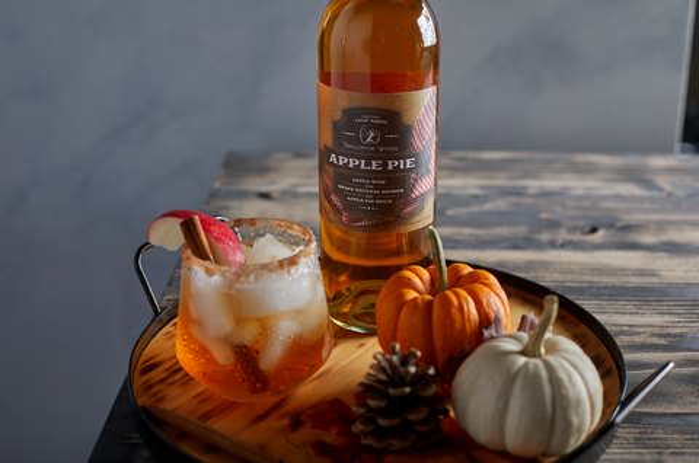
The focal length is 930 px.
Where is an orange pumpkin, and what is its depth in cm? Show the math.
Pixel: (439, 309)
Edge pixels: (376, 322), (506, 294)
Span in pixels = √((506 − 376)² + (322 − 294)²) = 133 px
Real span ≈ 8.0 cm
Depth = focal length × real span ÷ span in pixels = 930 × 8.0 ÷ 133 = 55.9 cm
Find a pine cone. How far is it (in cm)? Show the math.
Pixel: (399, 402)
Edge pixels: (392, 450), (407, 353)
Span in pixels = √((407 − 392)² + (450 − 353)²) = 98 px
Real span ≈ 5.2 cm
Depth = focal length × real span ÷ span in pixels = 930 × 5.2 ÷ 98 = 49.3 cm
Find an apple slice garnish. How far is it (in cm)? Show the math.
Pixel: (211, 230)
Edge pixels: (150, 223), (242, 249)
Span in pixels = √((242 − 150)² + (249 − 223)²) = 96 px
Real span ≈ 5.5 cm
Depth = focal length × real span ÷ span in pixels = 930 × 5.5 ÷ 96 = 53.3 cm
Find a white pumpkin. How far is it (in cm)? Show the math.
Pixel: (529, 392)
Edge pixels: (453, 402), (600, 382)
Span in pixels = √((600 − 453)² + (402 − 382)²) = 148 px
Real span ≈ 7.7 cm
Depth = focal length × real span ÷ span in pixels = 930 × 7.7 ÷ 148 = 48.4 cm
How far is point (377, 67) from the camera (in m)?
0.596
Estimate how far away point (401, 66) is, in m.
0.599
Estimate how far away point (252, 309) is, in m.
0.510
